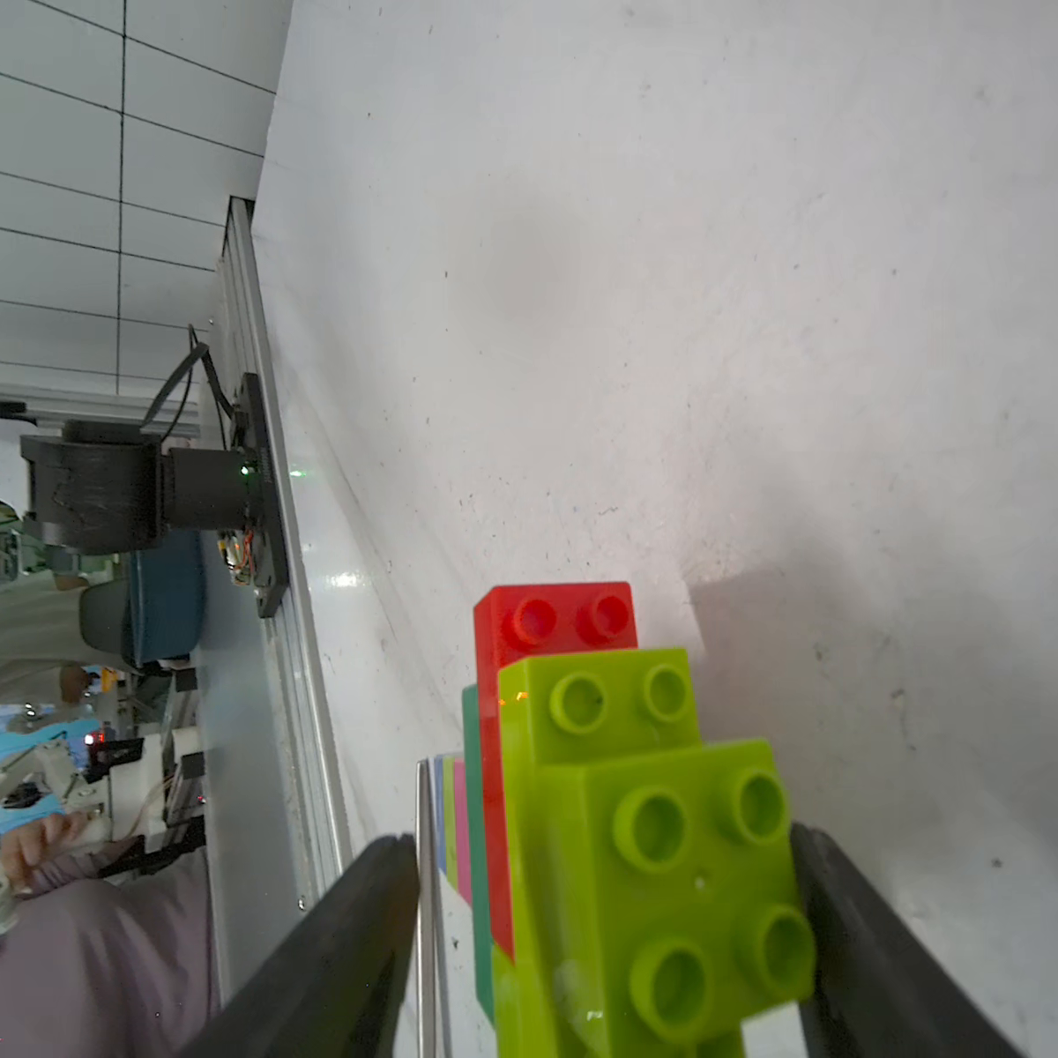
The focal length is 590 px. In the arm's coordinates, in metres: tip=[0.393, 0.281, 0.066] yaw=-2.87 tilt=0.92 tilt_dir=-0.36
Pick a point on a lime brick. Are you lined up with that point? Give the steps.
Lime brick: pixel (688, 871)
Spot straight below the gripper: (598, 866)
Offset right in the image ≈ 0.022 m
Offset up in the image ≈ 0.009 m
Image right, in the arm's axes = (cos(yaw), sin(yaw)) = (cos(-2.87), sin(-2.87)) = (-0.963, -0.268)
Image up, in the arm's axes = (-sin(yaw), cos(yaw)) = (0.268, -0.963)
Move = offset right * image right + offset up * image up = 0.022 * (-0.963, -0.268) + 0.009 * (0.268, -0.963) = (-0.019, -0.015) m
Goal = tip + move = (0.393, 0.281) + (-0.019, -0.015) = (0.374, 0.266) m
Distance to move = sqrt((-0.019)^2 + (-0.015)^2) = 0.024 m
Lined up (within 0.02 m)? 0.024 >= 0.02, so no
